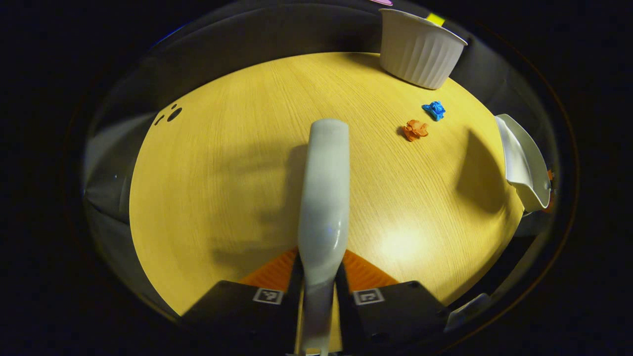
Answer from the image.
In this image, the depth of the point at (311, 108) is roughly 23.9 centimeters.
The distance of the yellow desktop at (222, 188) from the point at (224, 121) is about 14.5 centimeters.
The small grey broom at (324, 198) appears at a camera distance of 10.5 centimeters.
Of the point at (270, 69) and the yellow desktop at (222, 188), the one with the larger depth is the point at (270, 69).
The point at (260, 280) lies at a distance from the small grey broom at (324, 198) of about 7.6 centimeters.
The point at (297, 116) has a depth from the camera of 23.1 centimeters.
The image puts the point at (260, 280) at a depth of 7.7 centimeters.
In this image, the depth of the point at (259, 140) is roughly 21.4 centimeters.
